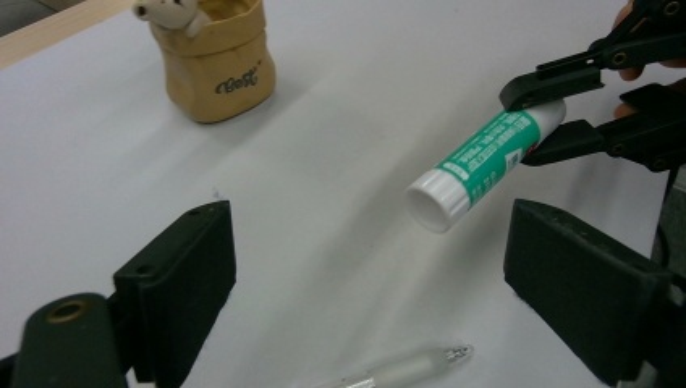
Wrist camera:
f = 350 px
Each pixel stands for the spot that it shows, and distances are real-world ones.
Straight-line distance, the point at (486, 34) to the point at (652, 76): 152 mm.
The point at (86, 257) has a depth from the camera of 209 mm.
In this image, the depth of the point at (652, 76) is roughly 318 mm.
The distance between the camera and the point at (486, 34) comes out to 354 mm.
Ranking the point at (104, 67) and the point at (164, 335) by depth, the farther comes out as the point at (104, 67).
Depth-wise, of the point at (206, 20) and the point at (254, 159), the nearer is the point at (206, 20).
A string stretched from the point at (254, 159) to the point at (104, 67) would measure 184 mm.
